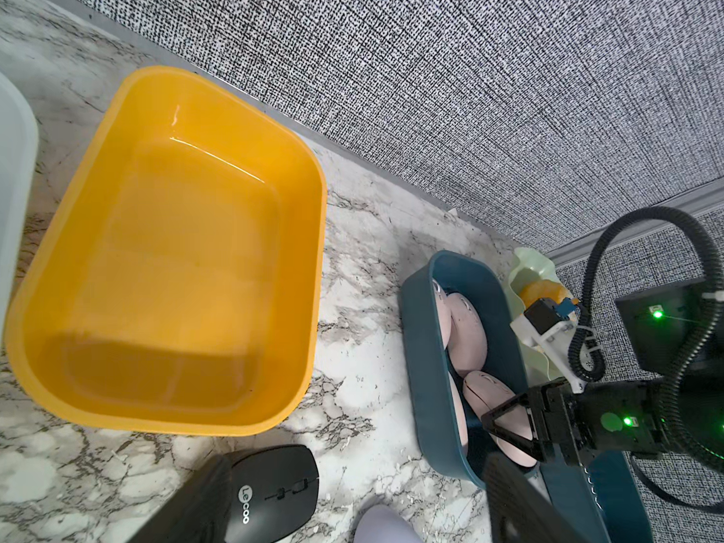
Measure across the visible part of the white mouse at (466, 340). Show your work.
Actual size ≈ 8.9 cm
Edge pixels: (466, 298), (467, 373)
Size in pixels = √((467 - 466)² + (373 - 298)²) = 75 px
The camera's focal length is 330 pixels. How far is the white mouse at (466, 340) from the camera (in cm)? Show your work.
Distance from the camera = focal length · actual size / size in pixels = 330 · 8.9 / 75 = 39.2 cm
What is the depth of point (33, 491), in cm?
17.9
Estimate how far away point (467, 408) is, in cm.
38.8
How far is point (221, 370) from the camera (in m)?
0.26
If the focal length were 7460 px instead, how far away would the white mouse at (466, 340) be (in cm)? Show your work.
Distance from the camera = focal length · actual size / size in pixels = 7460 · 8.9 / 75 = 885.3 cm
